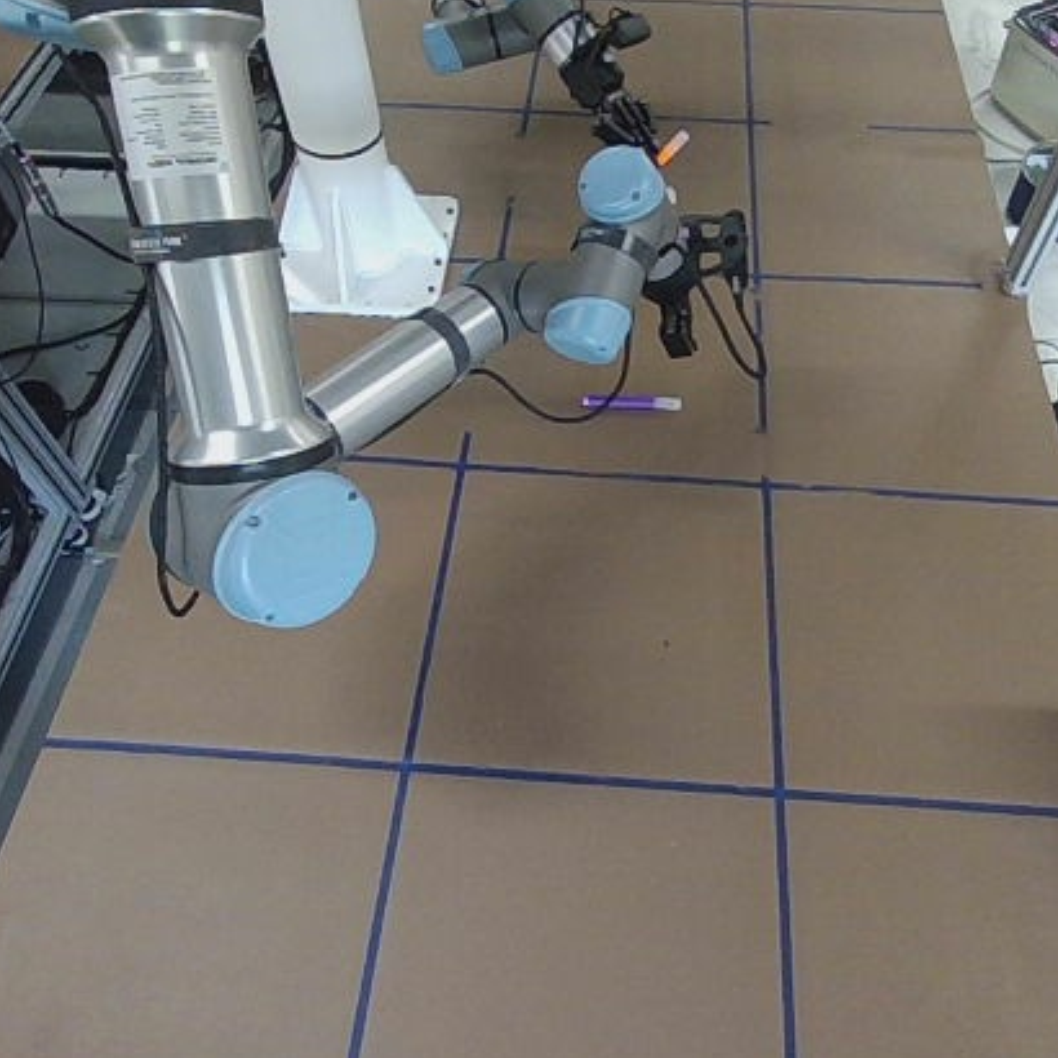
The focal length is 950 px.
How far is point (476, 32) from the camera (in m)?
1.391
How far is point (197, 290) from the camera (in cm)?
62.3
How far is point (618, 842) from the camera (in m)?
0.978
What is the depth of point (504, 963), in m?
0.912
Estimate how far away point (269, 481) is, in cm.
64.8
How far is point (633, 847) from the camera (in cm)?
97.6
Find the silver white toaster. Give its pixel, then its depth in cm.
(1051, 47), 175.7 cm
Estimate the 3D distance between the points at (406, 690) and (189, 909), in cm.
30.0
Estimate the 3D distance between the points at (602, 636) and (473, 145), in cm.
96.6
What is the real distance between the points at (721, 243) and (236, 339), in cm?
55.3
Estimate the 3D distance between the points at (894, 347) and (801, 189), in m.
0.366
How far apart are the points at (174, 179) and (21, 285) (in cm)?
231.8
